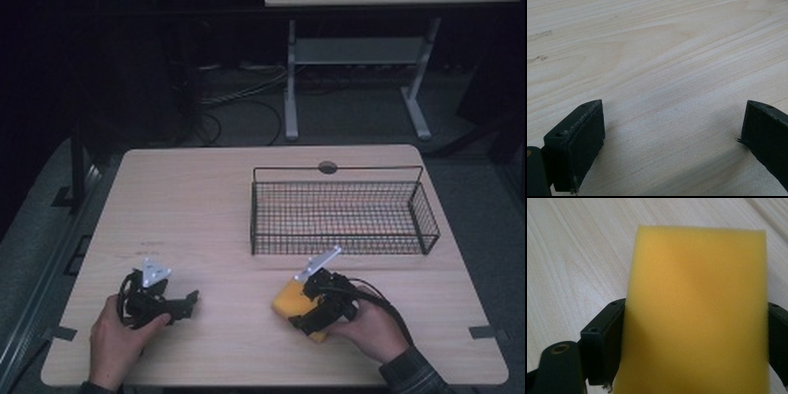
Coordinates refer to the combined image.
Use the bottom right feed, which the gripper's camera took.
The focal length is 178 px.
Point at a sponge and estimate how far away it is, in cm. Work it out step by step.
Position in the image: (696, 299)
Edge pixels: (626, 309), (767, 309)
Apparent size = 767 - 626 = 141 px
Physical size ≈ 6.7 cm
Distance from the camera = focal length × physical size / apparent size = 178 × 6.7 / 141 = 8.5 cm
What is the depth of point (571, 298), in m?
0.142
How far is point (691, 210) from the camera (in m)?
0.148
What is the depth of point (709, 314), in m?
0.082
